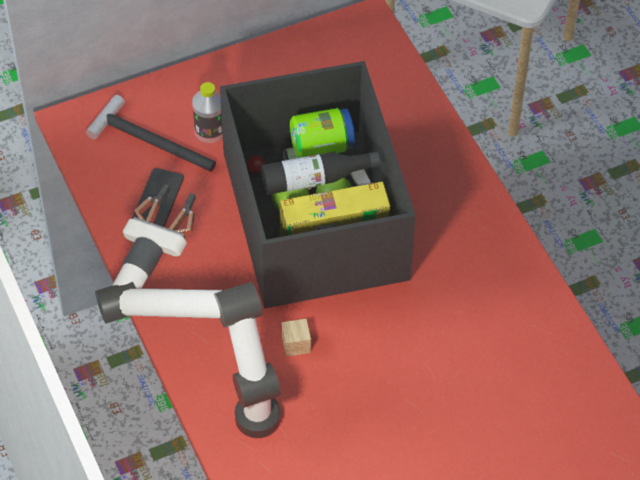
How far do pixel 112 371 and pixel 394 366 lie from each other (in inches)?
45.93

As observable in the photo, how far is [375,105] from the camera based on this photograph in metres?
3.84

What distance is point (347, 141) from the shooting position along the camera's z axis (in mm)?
3902

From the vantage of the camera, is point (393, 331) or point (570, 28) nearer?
point (393, 331)

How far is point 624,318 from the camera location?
189.49 inches

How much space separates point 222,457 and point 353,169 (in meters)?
0.63

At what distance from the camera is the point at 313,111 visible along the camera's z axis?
3.99m

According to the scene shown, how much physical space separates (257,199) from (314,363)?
412 mm

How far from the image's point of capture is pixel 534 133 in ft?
16.91

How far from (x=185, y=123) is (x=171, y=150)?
0.09 meters

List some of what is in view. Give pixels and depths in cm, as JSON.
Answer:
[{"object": "cube", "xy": [296, 337], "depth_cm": 372.7}, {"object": "jar", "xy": [322, 132], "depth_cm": 388.1}]

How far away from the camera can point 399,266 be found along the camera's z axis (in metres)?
3.81

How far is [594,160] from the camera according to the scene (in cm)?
510.2

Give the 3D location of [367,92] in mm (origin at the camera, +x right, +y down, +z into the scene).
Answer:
(96, -298, 3896)

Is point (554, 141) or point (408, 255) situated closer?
point (408, 255)

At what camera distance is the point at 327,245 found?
369.7 centimetres

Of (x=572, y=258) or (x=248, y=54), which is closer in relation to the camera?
(x=248, y=54)

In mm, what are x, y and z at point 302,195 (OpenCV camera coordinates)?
(-35, -89, 3851)
